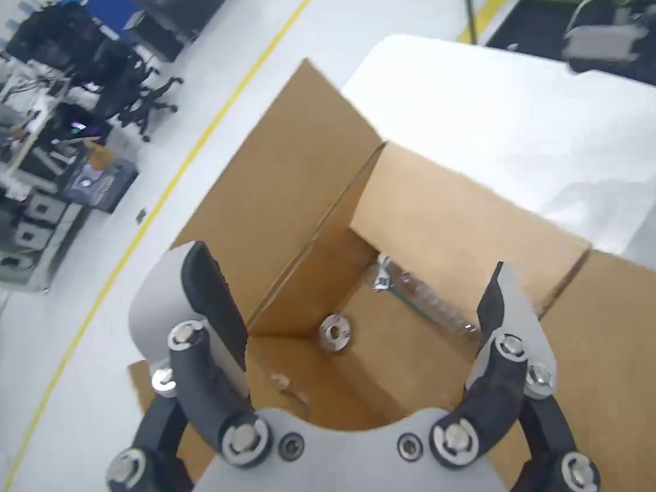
Q: Quick one: depth of the metal disc (m)? Leave out the unit.
A: 0.468
Q: Quick check: the metal disc wider than 0.08 m? Answer yes or no.
A: no
